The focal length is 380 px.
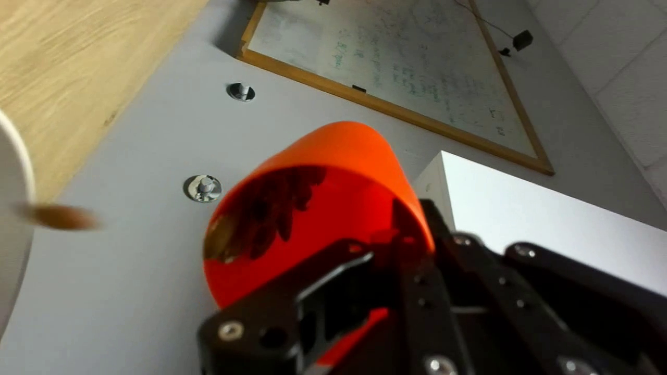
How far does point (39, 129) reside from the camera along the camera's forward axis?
0.266 m

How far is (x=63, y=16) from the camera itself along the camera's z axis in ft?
0.832

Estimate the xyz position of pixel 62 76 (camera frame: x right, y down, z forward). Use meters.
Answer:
(-0.197, -0.081, 0.275)

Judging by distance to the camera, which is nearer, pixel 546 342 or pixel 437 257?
pixel 546 342

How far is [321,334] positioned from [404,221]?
0.181 feet

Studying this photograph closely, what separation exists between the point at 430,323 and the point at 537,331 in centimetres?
2.2

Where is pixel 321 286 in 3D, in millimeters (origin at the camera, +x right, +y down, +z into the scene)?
(-4, 26, 102)

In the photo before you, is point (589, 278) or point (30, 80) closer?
point (589, 278)

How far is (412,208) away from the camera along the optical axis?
12.7 cm

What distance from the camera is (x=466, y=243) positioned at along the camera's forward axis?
4.96 inches

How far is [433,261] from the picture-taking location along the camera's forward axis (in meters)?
0.114

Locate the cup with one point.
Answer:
(359, 144)

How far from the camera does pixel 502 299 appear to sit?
0.297 feet

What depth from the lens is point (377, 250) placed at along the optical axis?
0.418 ft

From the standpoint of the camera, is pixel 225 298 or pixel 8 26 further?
pixel 8 26

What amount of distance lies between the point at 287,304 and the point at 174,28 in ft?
1.711

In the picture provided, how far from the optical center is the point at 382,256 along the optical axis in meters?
0.125

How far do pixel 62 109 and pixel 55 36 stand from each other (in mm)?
59

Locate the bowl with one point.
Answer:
(11,249)
